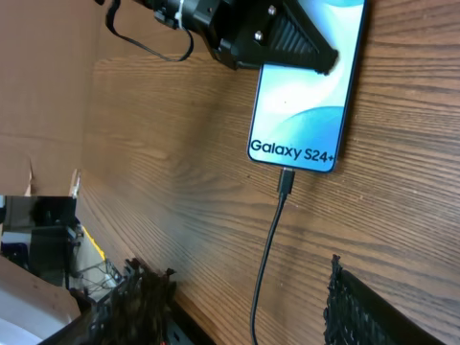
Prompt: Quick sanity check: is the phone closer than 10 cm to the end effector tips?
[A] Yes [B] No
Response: [B]

